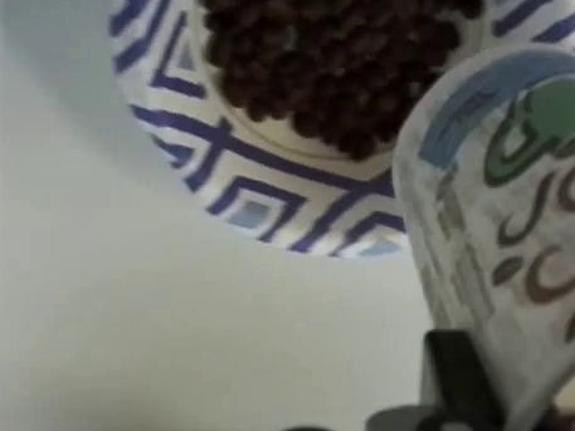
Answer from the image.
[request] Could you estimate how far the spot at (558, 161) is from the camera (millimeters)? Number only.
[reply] 161
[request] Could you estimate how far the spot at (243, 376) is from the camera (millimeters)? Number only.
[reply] 381
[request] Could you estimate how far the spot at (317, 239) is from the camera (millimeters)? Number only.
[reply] 320
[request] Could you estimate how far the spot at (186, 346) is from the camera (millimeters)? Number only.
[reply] 374
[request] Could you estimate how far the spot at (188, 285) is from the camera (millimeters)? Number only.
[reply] 362
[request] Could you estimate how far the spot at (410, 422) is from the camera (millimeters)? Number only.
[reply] 141
